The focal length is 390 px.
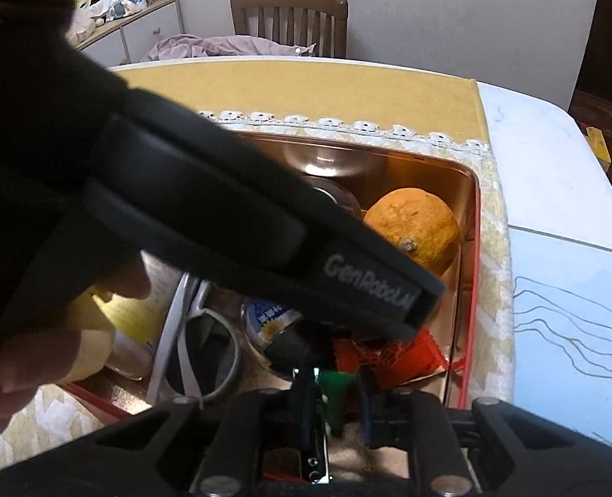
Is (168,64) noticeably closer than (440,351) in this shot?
No

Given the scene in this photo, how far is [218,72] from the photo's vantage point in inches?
19.31

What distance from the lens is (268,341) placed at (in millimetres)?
185

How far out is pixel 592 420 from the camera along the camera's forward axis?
0.157 metres

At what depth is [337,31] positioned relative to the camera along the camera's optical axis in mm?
872

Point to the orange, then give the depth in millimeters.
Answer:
(417, 230), 182 millimeters

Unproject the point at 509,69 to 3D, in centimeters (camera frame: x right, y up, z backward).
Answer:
(59.9, 55.9, -98.1)

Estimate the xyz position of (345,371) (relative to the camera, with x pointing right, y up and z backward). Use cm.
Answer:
(1.7, -5.4, -16.5)

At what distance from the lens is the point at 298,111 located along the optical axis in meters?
0.386

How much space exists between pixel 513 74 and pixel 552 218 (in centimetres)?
98.4

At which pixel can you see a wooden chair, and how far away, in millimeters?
(293, 15), 1015 millimeters

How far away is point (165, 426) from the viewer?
73 millimetres

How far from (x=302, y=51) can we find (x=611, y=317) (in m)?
0.846

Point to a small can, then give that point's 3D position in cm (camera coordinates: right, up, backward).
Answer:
[272, 324], at (-1.6, -3.7, -18.8)

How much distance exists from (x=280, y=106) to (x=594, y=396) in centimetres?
38.0

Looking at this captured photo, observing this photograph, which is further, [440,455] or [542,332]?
[542,332]

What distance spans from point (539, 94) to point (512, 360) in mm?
1159

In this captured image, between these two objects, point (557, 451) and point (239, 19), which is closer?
point (557, 451)

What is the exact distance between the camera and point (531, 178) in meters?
0.300

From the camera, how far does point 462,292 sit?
178 millimetres
